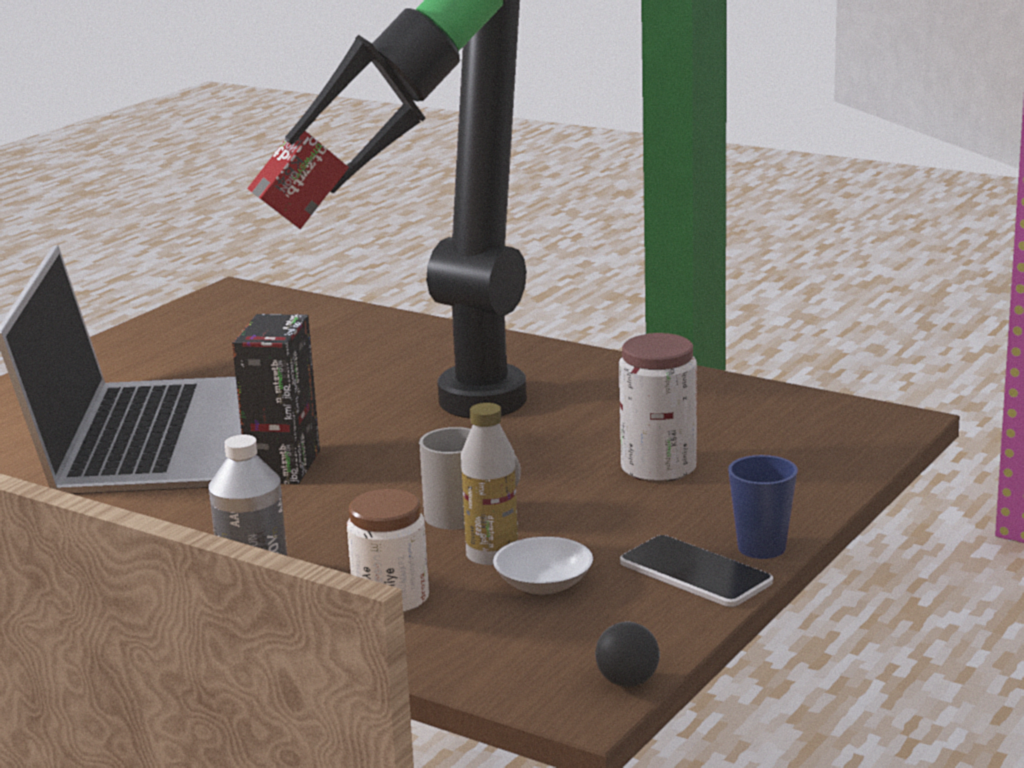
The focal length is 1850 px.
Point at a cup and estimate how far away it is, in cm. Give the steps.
Pixel: (762, 503)
Edge pixels: (750, 556), (764, 455)
Apparent size = sqrt((764 - 750)**2 + (556 - 455)**2) = 102 px
Real size ~ 10.3 cm
Depth = focal length * real size / apparent size = 1850 * 10.3 / 102 = 186.8 cm
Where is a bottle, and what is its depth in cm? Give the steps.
Pixel: (488, 486)
Edge pixels: (485, 403), (492, 564)
Apparent size = sqrt((492 - 485)**2 + (564 - 403)**2) = 161 px
Real size ~ 16.5 cm
Depth = focal length * real size / apparent size = 1850 * 16.5 / 161 = 189.6 cm
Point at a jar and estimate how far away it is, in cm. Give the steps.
Pixel: (658, 407)
Edge pixels: (657, 333), (658, 482)
Apparent size = sqrt((658 - 657)**2 + (482 - 333)**2) = 149 px
Real size ~ 16.2 cm
Depth = focal length * real size / apparent size = 1850 * 16.2 / 149 = 201.1 cm
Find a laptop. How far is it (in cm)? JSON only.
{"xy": [100, 415], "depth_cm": 222.4}
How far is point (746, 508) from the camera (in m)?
1.82
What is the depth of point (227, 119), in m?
7.33
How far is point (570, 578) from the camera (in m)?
1.77
